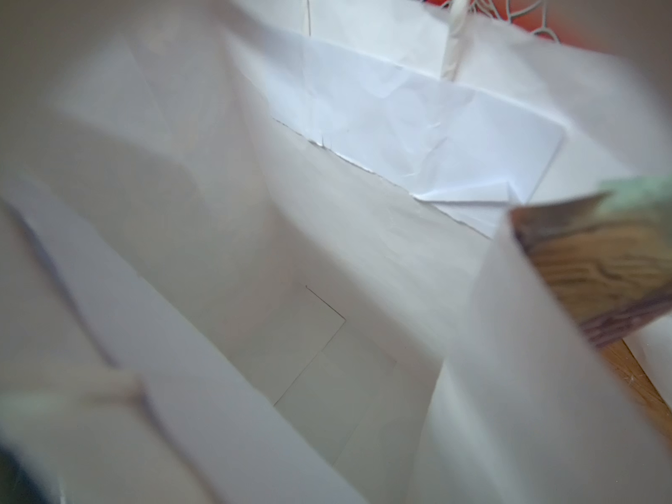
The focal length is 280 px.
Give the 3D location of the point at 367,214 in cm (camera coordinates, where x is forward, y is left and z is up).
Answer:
(18.6, -2.1, 2.3)

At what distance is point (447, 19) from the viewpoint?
9.6 cm

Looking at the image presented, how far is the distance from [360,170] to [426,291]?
97mm

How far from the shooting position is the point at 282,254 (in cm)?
31.2

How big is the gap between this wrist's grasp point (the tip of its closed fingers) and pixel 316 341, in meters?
0.218

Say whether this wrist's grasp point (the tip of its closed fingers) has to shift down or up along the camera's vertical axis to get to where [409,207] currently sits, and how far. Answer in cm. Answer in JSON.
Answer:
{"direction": "up", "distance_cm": 7.2}

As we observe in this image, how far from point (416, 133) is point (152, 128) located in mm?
165

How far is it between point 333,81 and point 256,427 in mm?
138

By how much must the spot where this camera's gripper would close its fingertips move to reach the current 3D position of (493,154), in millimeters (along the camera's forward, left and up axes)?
(14, -58, 86)

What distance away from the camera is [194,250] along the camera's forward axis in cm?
23.9

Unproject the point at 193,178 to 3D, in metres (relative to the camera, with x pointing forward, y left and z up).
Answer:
(0.214, 0.105, 0.051)

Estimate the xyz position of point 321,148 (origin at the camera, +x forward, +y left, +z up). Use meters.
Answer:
(0.176, 0.009, 0.060)

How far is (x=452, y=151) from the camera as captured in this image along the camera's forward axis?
0.401 ft

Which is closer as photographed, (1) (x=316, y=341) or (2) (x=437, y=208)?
(2) (x=437, y=208)

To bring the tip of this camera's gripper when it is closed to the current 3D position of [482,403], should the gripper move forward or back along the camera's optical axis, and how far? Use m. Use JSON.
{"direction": "back", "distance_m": 0.022}

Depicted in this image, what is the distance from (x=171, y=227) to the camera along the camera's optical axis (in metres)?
0.220

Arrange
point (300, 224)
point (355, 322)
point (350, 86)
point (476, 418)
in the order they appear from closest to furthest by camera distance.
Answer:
1. point (476, 418)
2. point (350, 86)
3. point (300, 224)
4. point (355, 322)

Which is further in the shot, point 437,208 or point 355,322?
point 355,322

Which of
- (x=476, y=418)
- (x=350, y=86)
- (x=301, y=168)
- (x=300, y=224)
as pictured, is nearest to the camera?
(x=476, y=418)

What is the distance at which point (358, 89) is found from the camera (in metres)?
0.136

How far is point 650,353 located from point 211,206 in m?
0.428

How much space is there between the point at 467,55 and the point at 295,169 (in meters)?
0.139

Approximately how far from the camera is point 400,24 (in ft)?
0.348

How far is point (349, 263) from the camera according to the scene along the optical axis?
0.252 metres

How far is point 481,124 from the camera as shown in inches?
4.25

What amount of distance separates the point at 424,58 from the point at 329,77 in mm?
50

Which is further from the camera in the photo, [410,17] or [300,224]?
[300,224]
